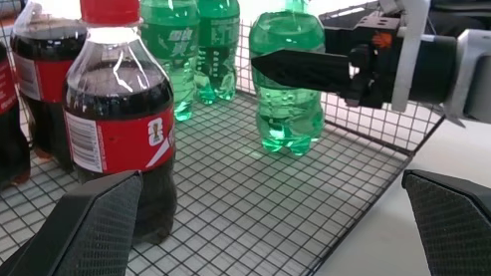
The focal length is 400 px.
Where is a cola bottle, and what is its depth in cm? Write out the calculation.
Pixel: (119, 91)
Edges: (65, 115), (172, 113)
Apparent size = √((172 − 65)² + (115 − 113)²) = 107 px
Real size ≈ 5.8 cm
Depth = focal length × real size ÷ apparent size = 400 × 5.8 ÷ 107 = 21.7 cm
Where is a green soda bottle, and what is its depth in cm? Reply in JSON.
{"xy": [215, 76], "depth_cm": 43.2}
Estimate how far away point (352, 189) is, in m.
0.327
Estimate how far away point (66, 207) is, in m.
0.075
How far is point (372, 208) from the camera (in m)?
0.307
